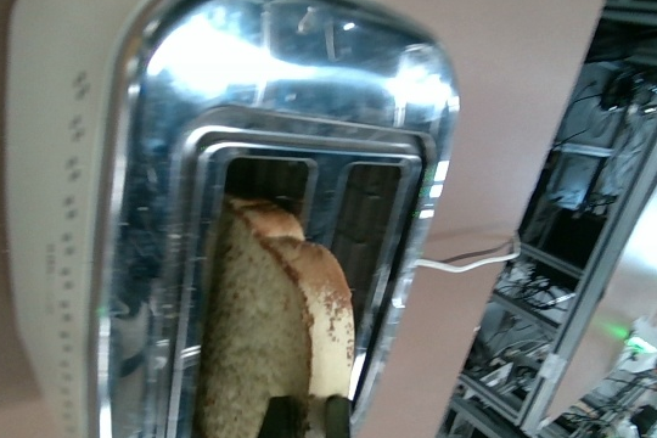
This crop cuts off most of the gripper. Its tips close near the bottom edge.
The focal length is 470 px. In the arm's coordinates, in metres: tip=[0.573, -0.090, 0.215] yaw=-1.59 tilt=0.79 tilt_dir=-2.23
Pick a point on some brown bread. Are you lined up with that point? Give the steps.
Brown bread: pixel (258, 336)
Going straight down, the gripper lands at: (111, 207)
Gap right in the picture ≈ -0.003 m
Gap up in the picture ≈ 0.026 m (measured parallel to the ground, though from here the point appears below the landing spot)
Picture right, in the arm's axes = (cos(yaw), sin(yaw)) = (cos(-1.59), sin(-1.59)) = (-0.019, -1.000)
Picture up, in the arm's axes = (-sin(yaw), cos(yaw)) = (1.000, -0.019)
Move = gap right · picture right + gap up · picture up = -0.003 · (-0.019, -1.000) + 0.026 · (1.000, -0.019) = (0.026, 0.003) m
Target = tip + move = (0.573, -0.090) + (0.026, 0.003) = (0.599, -0.087) m
Length of the move = √(0.026² + 0.003²) = 0.026 m
Lined up (within 0.02 m)? 0.026 ≥ 0.02, so no
